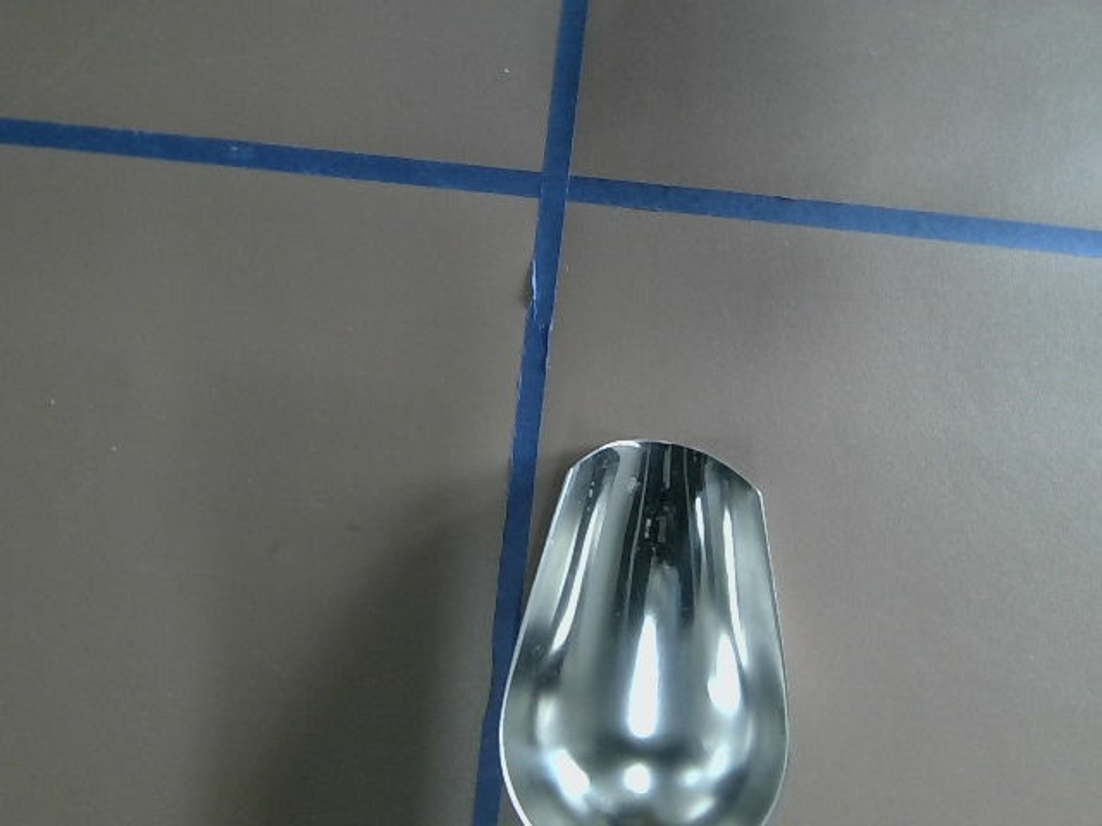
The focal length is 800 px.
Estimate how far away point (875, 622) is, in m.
0.31
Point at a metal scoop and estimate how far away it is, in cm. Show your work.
Location: (644, 715)
Opposite edges: (520, 633), (779, 633)
Apparent size = 779 - 520 = 259 px
Physical size ~ 9.5 cm
Distance from the camera = focal length * physical size / apparent size = 800 * 9.5 / 259 = 29.3 cm
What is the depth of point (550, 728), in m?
0.29
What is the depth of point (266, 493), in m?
0.31
